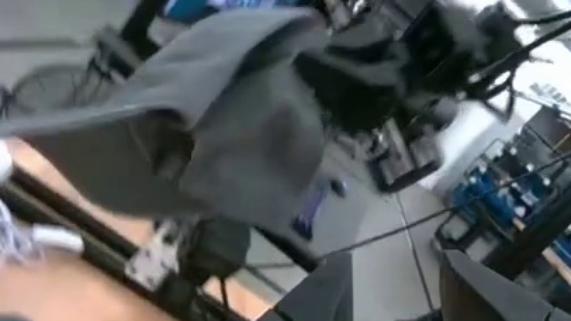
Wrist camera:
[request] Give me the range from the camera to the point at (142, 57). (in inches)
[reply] 44.6 in
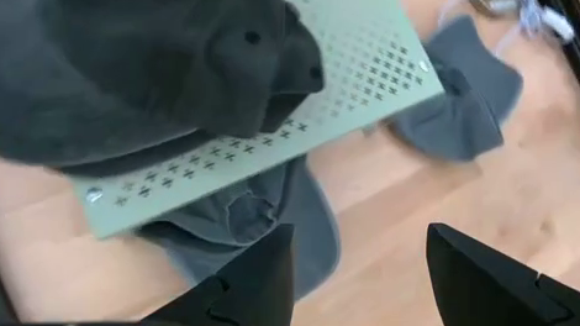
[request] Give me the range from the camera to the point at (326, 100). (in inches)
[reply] 13.2 in
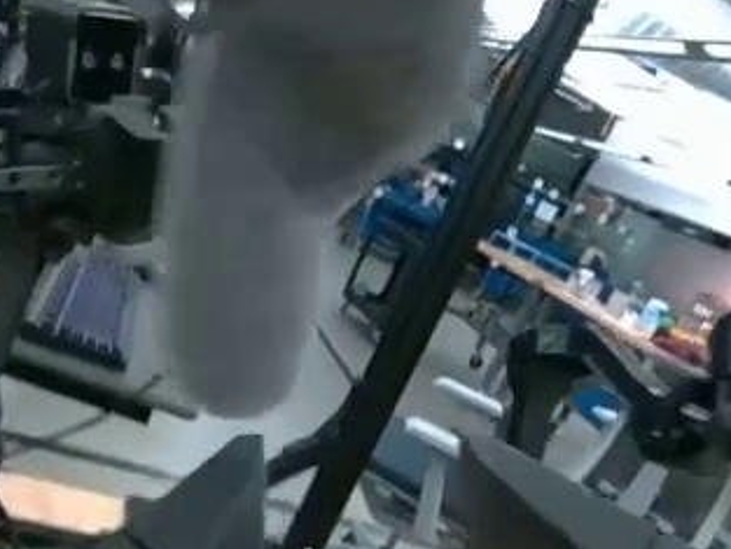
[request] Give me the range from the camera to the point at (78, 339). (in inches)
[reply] 41.0 in
